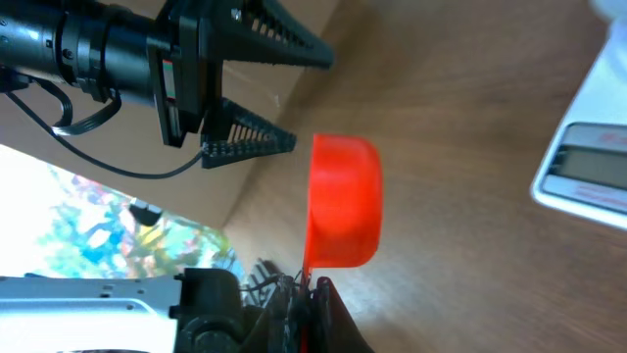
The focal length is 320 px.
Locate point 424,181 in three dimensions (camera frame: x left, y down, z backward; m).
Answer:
(-0.128, 0.007, -0.357)

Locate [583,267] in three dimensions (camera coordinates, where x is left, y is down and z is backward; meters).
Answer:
(-0.182, 0.061, -0.211)

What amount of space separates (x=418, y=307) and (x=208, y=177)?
2.300 feet

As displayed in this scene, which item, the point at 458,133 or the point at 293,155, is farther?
the point at 293,155

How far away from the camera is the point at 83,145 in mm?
752

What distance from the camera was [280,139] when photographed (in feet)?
0.899

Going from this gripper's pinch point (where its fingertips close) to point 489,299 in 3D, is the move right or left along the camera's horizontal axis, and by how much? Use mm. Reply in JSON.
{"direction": "right", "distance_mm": 142}

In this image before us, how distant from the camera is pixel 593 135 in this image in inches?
8.64

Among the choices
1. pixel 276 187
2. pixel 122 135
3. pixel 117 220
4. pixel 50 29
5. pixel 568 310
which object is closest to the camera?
pixel 50 29

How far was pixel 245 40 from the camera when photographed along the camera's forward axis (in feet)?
0.543

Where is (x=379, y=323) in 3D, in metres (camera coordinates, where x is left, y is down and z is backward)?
(-0.071, 0.152, -0.327)

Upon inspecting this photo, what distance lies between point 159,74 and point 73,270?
8.115 ft

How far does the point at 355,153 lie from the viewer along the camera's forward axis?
0.103m

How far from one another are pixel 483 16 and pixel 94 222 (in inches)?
93.64

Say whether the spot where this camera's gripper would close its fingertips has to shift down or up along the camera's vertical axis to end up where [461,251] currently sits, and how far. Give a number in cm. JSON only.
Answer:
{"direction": "down", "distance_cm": 3.3}

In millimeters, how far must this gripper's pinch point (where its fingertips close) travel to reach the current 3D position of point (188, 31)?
139

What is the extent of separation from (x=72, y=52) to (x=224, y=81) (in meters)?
0.684

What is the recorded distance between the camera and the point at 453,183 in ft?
1.067

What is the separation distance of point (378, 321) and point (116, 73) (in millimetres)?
317

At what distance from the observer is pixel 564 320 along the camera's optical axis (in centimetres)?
20.7

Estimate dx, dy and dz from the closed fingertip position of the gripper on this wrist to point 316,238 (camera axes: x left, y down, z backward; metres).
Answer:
(-0.002, -0.016, -0.002)

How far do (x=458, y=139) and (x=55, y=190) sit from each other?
7.711 ft

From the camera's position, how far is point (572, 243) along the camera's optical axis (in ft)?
0.725

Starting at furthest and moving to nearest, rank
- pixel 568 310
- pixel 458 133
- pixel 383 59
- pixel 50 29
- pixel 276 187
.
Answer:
pixel 276 187, pixel 383 59, pixel 458 133, pixel 568 310, pixel 50 29

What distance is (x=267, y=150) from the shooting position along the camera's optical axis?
0.266 m

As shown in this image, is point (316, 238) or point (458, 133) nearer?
point (316, 238)

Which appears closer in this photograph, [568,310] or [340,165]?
[340,165]
